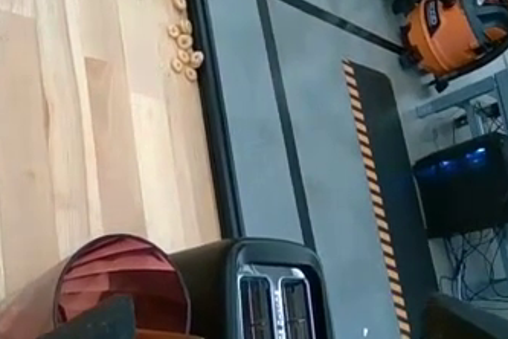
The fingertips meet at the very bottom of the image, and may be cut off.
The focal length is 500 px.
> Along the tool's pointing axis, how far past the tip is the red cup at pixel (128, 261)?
19.3 centimetres
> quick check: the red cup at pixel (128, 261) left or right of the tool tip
left
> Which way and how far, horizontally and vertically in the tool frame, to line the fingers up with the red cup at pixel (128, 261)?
7.3 centimetres to the left / 7.0 centimetres down
